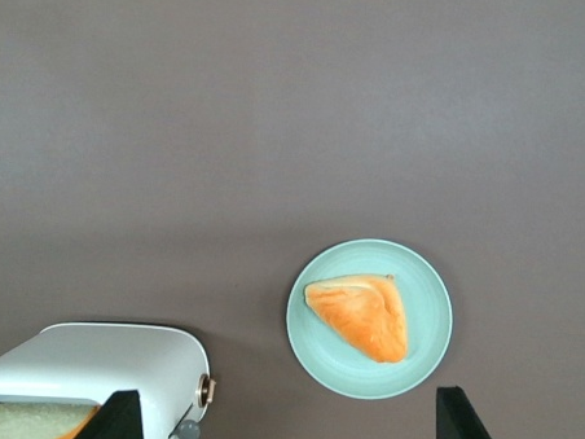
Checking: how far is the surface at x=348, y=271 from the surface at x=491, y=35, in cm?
32.6 centimeters.

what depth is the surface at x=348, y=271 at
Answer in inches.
24.0 inches.

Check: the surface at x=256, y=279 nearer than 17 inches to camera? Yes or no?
No.

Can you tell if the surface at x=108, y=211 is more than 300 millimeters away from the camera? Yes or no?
Yes.

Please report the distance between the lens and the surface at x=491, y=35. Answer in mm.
566 millimeters.

